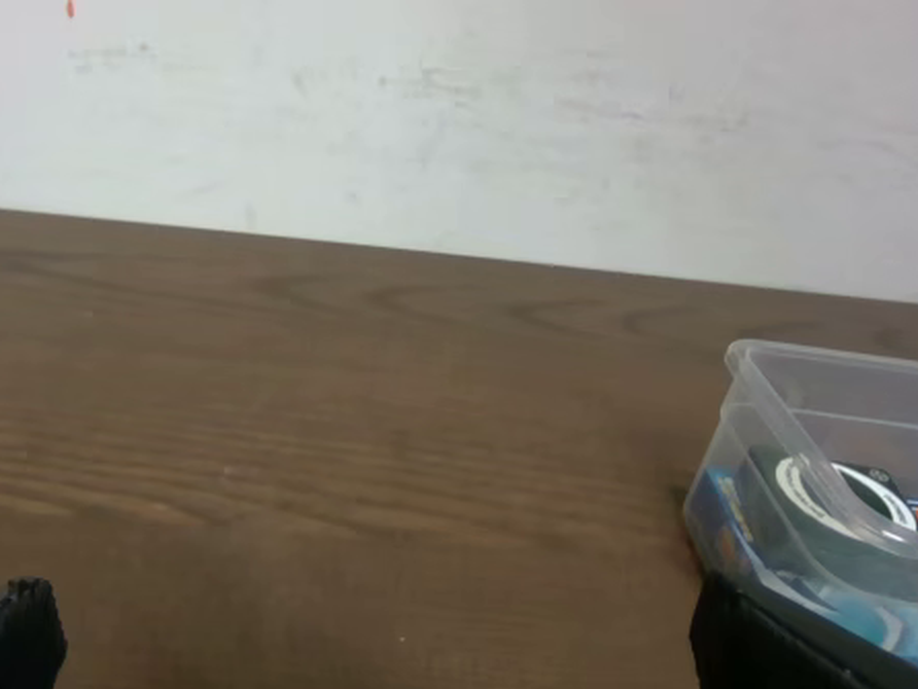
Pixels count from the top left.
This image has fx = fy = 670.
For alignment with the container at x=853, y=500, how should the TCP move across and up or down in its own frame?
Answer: Right by 7.0 inches, down by 2.9 inches.
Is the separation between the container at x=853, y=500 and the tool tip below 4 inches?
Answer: No.
